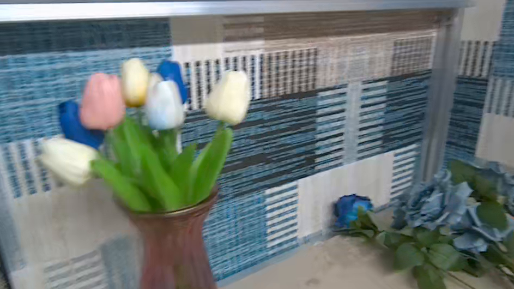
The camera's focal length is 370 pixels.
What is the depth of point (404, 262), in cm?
53.4
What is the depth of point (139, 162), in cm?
31.4
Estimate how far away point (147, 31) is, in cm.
44.2
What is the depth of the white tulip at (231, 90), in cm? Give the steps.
Physical size ≈ 4.1 cm
Edge pixels: (220, 120), (239, 71)
Size in the image = √((239 - 220)² + (120 - 71)²) = 53 px
Depth = focal length · physical size / size in the image = 370 · 4.1 / 53 = 28.6 cm
